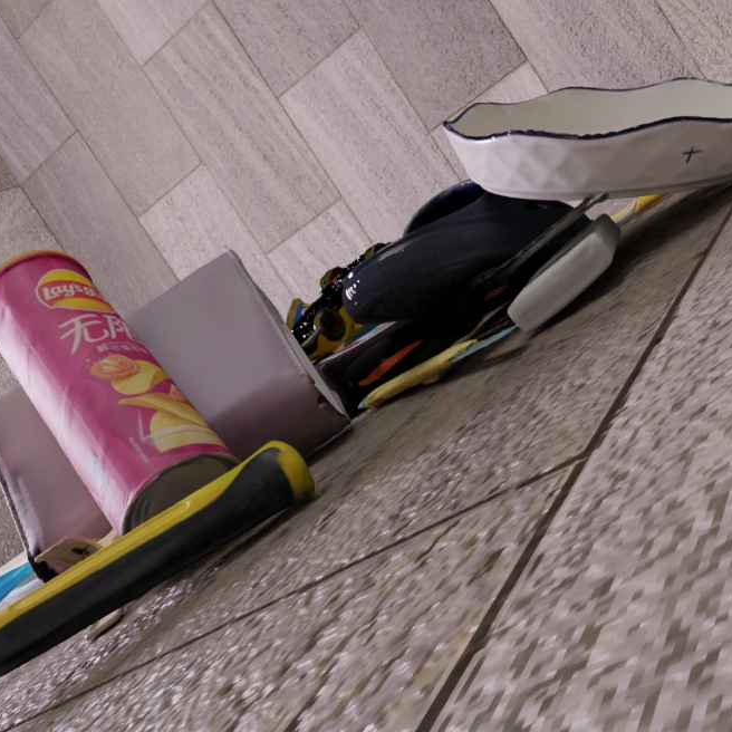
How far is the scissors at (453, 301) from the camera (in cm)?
59.7
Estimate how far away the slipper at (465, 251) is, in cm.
67.0
